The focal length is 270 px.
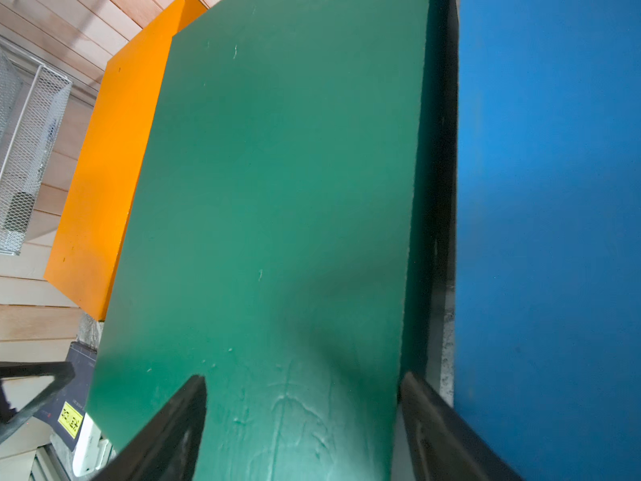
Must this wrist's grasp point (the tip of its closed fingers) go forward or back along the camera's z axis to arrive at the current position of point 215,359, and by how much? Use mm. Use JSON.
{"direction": "forward", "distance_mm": 47}

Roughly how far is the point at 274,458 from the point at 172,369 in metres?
0.087

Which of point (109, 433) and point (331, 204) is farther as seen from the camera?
point (109, 433)

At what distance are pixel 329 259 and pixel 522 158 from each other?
0.250ft

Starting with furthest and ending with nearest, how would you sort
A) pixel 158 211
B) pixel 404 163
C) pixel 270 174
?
pixel 158 211
pixel 270 174
pixel 404 163

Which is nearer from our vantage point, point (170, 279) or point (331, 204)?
point (331, 204)

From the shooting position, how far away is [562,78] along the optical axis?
91mm

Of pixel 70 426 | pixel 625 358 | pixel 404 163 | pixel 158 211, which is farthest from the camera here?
pixel 70 426

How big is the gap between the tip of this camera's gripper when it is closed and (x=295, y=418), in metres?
0.026

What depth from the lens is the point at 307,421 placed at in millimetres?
109

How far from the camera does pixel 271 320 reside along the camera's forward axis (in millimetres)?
129

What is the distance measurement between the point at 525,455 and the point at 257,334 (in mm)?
104

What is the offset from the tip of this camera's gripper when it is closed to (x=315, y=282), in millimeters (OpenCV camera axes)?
(2, -32, 25)

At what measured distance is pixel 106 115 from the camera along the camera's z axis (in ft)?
1.204

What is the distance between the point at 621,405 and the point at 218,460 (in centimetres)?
15.0

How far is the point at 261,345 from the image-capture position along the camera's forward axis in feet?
0.423

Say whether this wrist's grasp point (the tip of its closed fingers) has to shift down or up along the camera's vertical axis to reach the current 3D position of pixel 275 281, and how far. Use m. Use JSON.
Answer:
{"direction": "up", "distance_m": 0.031}

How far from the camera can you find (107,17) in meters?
0.443

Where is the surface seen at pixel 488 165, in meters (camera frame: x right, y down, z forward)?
(0.058, -0.025, 0.097)

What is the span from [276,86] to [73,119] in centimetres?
60.6

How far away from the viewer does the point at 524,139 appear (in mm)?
93

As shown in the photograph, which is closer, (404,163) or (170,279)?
(404,163)

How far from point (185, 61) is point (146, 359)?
0.239m

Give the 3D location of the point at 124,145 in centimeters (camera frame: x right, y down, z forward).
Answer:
(-22.5, -10.2, 29.5)

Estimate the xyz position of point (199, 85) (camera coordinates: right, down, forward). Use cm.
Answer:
(-10.0, -11.9, 21.6)

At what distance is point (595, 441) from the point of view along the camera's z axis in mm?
71

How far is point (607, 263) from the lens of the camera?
0.077 m
